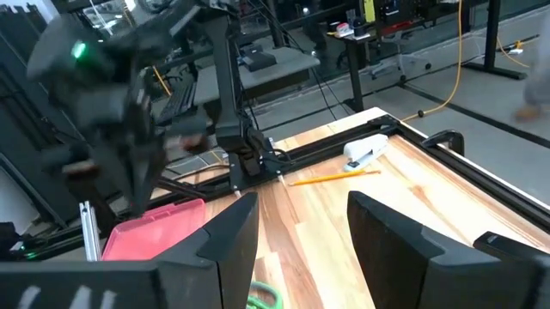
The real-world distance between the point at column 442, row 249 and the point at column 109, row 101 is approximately 31 cm.
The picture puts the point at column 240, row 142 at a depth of 58 cm.
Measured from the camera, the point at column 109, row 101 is 28 cm away.
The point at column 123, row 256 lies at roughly 58 cm from the camera.
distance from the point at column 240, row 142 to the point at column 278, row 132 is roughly 243 cm
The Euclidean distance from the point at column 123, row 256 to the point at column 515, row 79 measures 339 cm.
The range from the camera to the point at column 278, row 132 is 300 cm.
